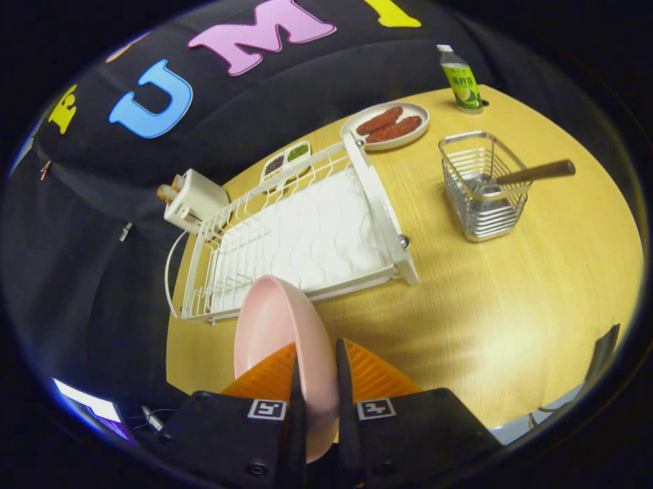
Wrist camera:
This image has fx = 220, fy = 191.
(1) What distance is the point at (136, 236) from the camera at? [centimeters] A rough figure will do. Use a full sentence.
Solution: From the viewpoint of this photo, the point at (136, 236) is 75 cm away.
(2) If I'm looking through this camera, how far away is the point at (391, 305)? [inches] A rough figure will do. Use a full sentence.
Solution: The depth of the point at (391, 305) is 10 in.
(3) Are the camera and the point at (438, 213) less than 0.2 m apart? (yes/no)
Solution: no
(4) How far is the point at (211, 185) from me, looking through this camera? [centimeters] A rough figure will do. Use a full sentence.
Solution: The z-distance from the camera to the point at (211, 185) is 58 cm.
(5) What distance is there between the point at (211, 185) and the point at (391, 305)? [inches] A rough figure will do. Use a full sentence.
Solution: The direct distance between the point at (211, 185) and the point at (391, 305) works out to 24 in.
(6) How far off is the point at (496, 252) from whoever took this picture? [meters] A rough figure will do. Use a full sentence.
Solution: Looking through the camera, the point at (496, 252) is about 0.21 m away.
